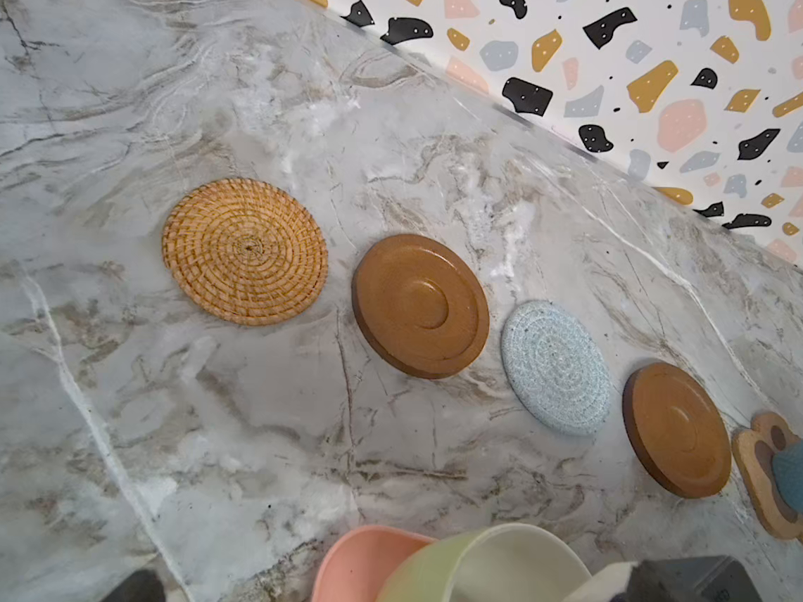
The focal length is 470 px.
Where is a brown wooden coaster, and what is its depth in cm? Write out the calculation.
Location: (422, 312)
Edges: (364, 257), (476, 356)
Span in pixels = √((476 - 364)² + (356 - 257)²) = 149 px
True span ≈ 10.7 cm
Distance from the camera = focal length × true span / span in pixels = 470 × 10.7 / 149 = 33.8 cm
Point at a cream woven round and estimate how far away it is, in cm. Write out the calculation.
Location: (243, 245)
Edges: (184, 197), (309, 305)
Span in pixels = √((309 - 184)² + (305 - 197)²) = 165 px
True span ≈ 10.6 cm
Distance from the camera = focal length × true span / span in pixels = 470 × 10.6 / 165 = 30.2 cm
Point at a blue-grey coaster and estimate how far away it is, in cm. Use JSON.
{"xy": [553, 359], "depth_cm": 38.5}
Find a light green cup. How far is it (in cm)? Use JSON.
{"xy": [435, 596], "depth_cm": 18.7}
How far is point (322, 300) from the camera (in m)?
0.33
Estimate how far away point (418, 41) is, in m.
0.51
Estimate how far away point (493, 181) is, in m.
0.46
